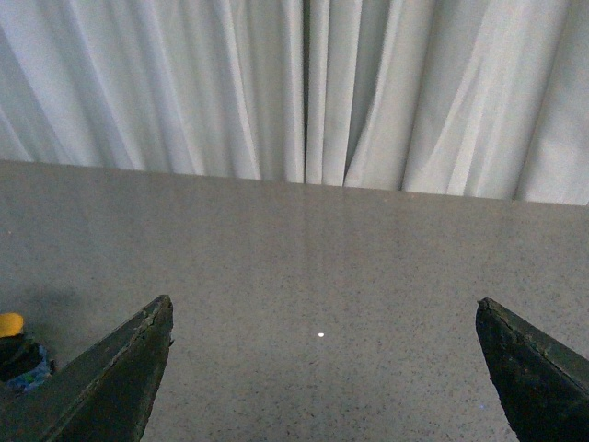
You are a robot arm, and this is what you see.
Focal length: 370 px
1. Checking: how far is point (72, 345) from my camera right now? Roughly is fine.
0.38 meters.
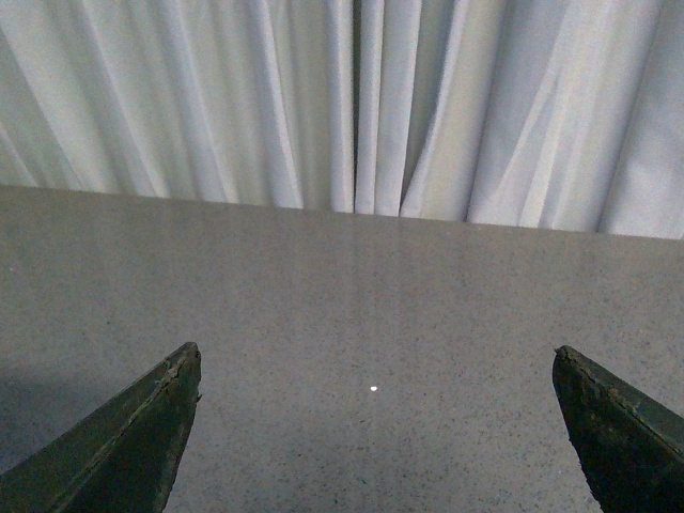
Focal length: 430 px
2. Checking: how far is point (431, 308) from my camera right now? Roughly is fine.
0.48 meters.
